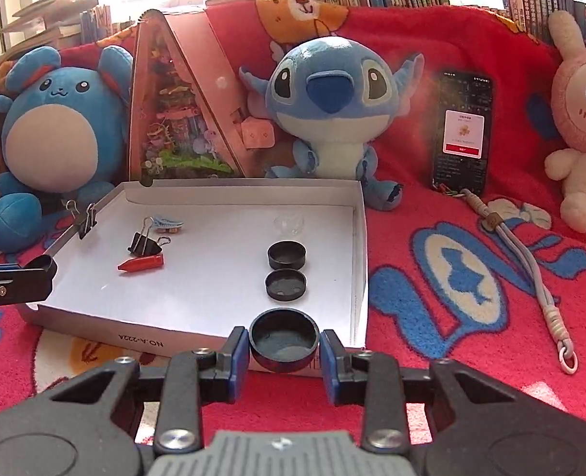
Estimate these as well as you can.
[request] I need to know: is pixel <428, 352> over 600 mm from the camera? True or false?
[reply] False.
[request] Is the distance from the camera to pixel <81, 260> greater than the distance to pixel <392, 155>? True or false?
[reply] False.
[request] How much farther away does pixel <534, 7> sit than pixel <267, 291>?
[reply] About 54 mm.
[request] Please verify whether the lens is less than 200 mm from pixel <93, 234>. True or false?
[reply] False.
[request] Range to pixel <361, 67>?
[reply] About 334 mm.
